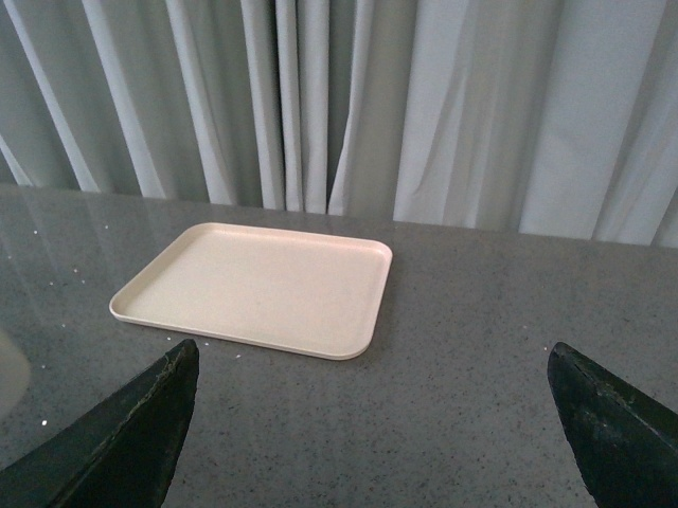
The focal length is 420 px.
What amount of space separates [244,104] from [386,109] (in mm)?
222

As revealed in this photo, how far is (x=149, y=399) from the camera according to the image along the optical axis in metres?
0.08

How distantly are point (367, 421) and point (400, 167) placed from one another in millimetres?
374

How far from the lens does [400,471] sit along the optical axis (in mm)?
322

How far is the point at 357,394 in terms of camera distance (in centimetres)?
38.4

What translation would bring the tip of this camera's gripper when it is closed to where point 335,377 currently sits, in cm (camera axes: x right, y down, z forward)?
(-1.2, 9.0, 30.1)

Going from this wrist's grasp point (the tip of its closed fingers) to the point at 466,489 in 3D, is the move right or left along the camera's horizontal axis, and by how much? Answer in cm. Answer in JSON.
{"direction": "right", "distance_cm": 8.6}

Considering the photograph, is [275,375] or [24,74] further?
[24,74]

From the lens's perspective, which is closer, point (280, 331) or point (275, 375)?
point (275, 375)

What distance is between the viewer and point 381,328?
18.04 inches

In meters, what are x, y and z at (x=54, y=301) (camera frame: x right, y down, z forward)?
(-0.344, 0.051, 0.505)

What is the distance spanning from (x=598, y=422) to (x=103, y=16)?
729mm

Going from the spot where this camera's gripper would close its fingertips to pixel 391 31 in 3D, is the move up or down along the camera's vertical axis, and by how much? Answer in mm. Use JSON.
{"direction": "up", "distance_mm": 307}

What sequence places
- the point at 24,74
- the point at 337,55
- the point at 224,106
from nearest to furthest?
the point at 337,55, the point at 224,106, the point at 24,74

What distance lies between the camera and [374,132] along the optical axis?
1.985ft

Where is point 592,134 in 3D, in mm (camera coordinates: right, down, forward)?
(316, -155, 521)

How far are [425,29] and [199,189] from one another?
1.514 feet

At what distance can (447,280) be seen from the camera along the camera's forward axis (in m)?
0.53

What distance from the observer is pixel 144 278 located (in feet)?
1.74

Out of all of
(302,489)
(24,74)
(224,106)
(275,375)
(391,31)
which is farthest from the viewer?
(24,74)

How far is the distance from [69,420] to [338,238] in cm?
37.6

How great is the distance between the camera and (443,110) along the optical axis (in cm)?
53.0

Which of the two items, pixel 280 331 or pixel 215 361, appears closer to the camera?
pixel 215 361

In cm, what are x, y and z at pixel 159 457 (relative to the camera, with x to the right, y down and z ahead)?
(-3.5, 3.9, 8.1)

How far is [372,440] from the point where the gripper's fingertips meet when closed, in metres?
0.28

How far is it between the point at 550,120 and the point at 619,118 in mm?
75

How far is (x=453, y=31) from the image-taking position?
0.48 meters
